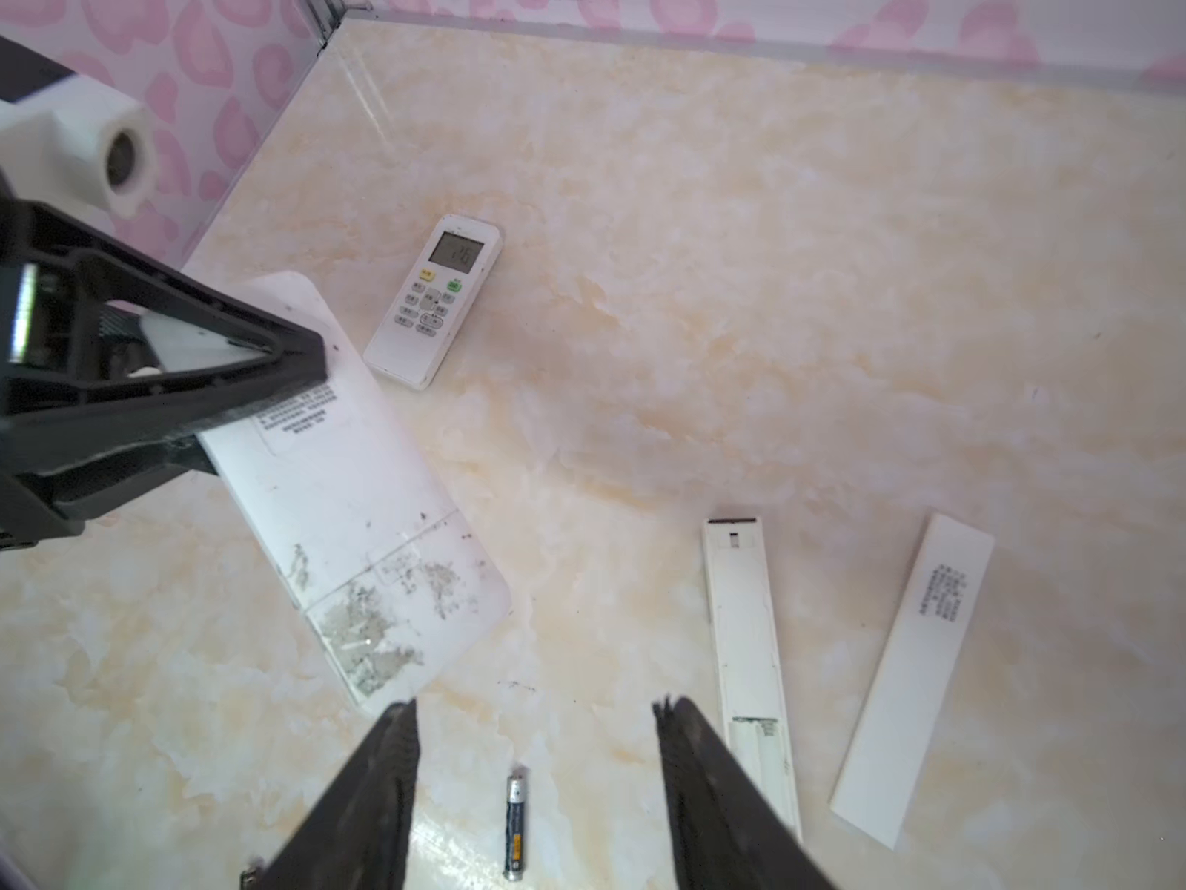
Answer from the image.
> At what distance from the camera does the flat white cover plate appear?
24.6 centimeters
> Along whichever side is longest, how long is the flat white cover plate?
15.1 centimeters
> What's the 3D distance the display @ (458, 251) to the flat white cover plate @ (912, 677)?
36.9 centimeters
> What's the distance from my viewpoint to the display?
37.7 centimeters
